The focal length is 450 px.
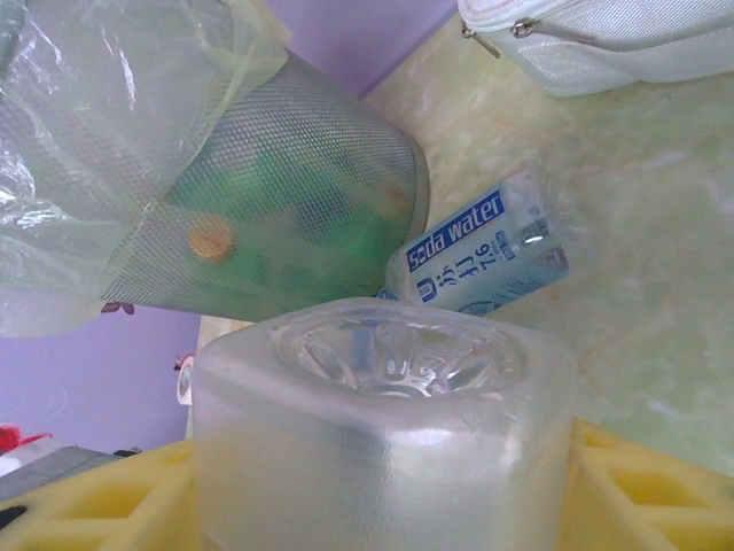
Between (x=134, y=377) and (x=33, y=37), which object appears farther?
(x=134, y=377)

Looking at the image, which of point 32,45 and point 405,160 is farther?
point 405,160

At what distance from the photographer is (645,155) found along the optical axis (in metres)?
0.247

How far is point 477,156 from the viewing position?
346 millimetres

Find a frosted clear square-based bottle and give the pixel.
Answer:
(384, 436)

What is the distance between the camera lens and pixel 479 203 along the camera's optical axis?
25.5cm

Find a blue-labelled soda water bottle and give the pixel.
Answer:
(487, 255)

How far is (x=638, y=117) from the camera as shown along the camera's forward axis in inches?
10.03

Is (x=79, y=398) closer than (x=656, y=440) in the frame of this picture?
No

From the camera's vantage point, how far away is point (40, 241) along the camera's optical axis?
22.1 cm

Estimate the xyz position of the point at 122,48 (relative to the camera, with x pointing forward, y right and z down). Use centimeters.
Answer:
(19.5, -11.0, -10.1)

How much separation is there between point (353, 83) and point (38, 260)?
0.391m

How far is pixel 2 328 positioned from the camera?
0.283 m

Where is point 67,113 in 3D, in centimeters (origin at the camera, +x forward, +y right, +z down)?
(19.0, -13.0, -7.0)

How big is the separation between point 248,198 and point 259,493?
23.4cm

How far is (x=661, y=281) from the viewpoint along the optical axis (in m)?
0.225

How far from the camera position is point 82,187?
0.208 meters

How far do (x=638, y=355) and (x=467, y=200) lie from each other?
0.166 metres

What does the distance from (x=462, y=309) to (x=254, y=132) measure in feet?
0.547
